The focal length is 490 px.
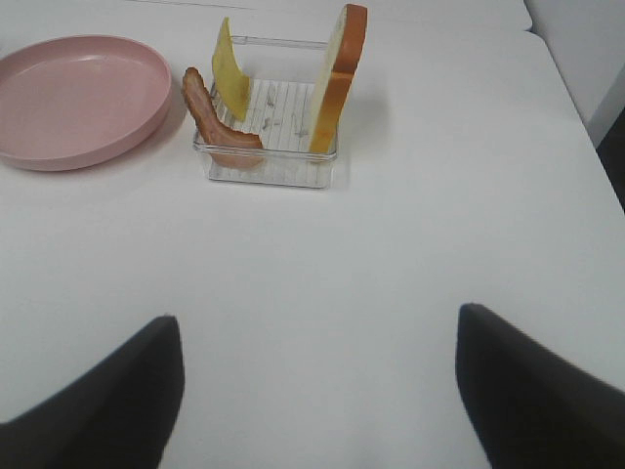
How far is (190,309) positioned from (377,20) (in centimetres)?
49.1

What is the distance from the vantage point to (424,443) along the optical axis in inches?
13.06

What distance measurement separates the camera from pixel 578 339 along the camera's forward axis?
0.386m

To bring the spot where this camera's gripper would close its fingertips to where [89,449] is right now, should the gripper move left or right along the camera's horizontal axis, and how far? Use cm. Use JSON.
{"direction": "left", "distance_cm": 3.3}

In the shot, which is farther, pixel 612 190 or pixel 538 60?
pixel 538 60

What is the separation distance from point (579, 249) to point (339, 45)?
0.920 feet

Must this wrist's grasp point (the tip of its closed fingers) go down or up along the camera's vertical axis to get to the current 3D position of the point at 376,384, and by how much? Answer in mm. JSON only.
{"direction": "down", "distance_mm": 91}

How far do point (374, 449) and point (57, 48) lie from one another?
54.3 centimetres

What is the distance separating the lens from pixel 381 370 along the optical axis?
0.363m

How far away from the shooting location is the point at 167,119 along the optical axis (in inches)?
21.04

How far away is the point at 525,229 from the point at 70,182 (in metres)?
0.431

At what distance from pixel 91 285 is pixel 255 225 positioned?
14.4cm

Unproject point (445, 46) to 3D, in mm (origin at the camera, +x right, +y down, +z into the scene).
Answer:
(175, -224, 647)

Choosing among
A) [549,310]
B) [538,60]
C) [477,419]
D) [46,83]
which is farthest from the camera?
[538,60]

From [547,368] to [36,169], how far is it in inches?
19.11

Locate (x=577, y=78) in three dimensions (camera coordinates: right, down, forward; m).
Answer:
(0.310, -0.161, 0.577)

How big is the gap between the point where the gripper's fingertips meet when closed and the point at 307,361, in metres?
0.257

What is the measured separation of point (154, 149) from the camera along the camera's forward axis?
504mm

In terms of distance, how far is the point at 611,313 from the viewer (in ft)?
1.320

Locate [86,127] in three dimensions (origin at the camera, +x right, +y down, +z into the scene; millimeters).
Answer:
(-236, -93, 514)

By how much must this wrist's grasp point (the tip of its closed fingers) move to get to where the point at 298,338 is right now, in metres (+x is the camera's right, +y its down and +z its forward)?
(-0.011, 0.063, 0.256)

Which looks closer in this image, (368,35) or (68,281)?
(68,281)

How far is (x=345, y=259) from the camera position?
0.425m

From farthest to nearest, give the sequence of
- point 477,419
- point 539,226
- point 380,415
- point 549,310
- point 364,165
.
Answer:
point 364,165 > point 539,226 > point 549,310 > point 380,415 > point 477,419

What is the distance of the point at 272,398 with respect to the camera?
34.7cm

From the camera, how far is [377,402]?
1.142 ft

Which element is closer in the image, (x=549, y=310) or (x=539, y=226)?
(x=549, y=310)
